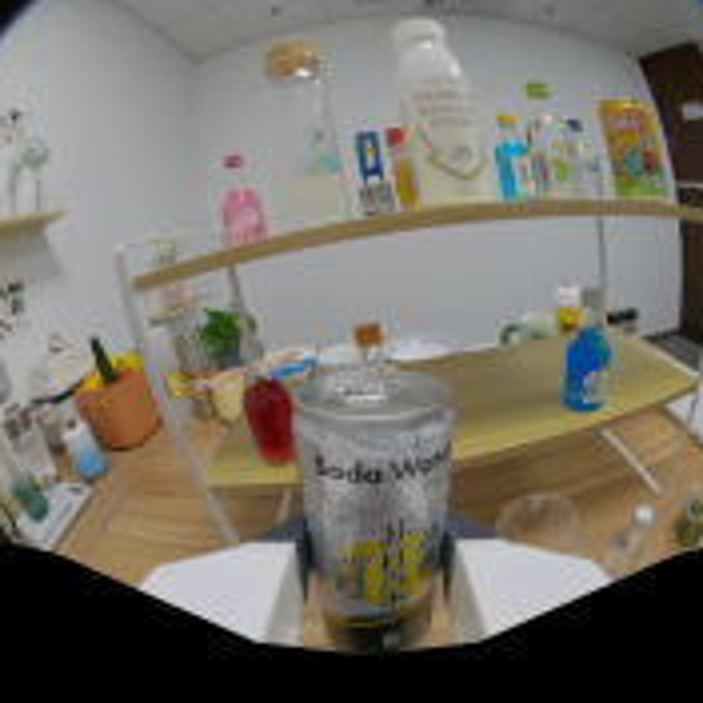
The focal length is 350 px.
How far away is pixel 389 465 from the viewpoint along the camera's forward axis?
93 millimetres

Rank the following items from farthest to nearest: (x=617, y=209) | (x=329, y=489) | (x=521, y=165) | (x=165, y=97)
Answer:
(x=165, y=97) > (x=521, y=165) > (x=617, y=209) > (x=329, y=489)

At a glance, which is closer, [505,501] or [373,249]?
[505,501]

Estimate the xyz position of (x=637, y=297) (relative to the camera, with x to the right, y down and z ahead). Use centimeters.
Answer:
(211.5, -38.8, 192.0)

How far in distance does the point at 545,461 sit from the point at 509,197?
1.113ft

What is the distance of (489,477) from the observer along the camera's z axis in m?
0.410

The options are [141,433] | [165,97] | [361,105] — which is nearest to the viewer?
[141,433]

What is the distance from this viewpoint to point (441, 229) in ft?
6.177

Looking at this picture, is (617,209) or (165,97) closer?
(617,209)

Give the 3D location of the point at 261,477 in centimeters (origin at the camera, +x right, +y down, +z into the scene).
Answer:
(-7.1, 9.9, 25.6)

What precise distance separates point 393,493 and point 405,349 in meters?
0.605

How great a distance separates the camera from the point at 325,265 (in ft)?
6.524

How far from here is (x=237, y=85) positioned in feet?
5.291

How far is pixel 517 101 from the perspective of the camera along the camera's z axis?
1.567 metres

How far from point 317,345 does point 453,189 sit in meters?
1.989

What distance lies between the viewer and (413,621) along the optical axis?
108 mm

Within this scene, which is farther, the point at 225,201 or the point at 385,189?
the point at 385,189

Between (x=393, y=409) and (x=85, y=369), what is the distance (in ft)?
2.861

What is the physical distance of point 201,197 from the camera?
1.813m

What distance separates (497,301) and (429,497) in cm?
212.6

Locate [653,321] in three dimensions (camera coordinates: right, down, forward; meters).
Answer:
(2.372, -0.218, 1.967)

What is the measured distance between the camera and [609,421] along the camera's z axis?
0.730 ft

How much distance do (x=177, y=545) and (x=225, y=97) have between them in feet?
7.568
